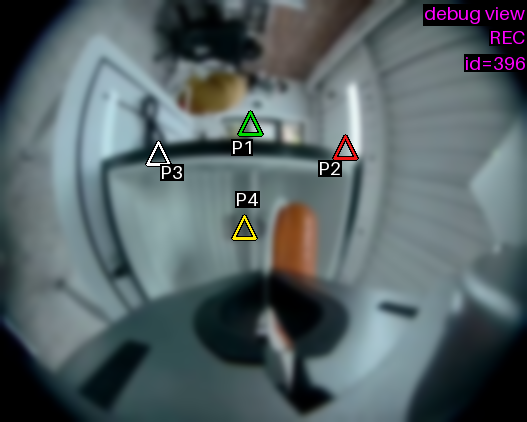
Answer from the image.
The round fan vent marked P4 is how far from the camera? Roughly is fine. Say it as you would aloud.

three hundred eighty millimetres

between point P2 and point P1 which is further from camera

point P1

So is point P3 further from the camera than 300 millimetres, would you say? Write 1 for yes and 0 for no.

0

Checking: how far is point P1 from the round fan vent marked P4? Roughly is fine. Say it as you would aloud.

three thousand one hundred eighty-seven millimetres

